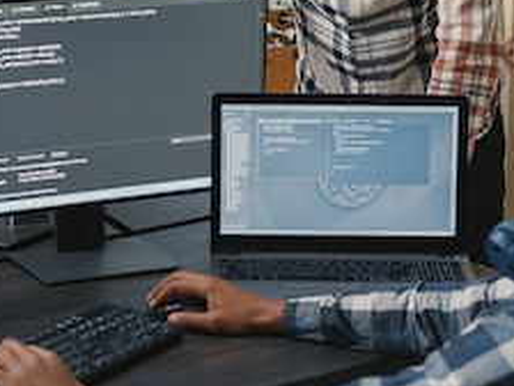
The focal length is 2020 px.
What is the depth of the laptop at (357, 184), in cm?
298.2
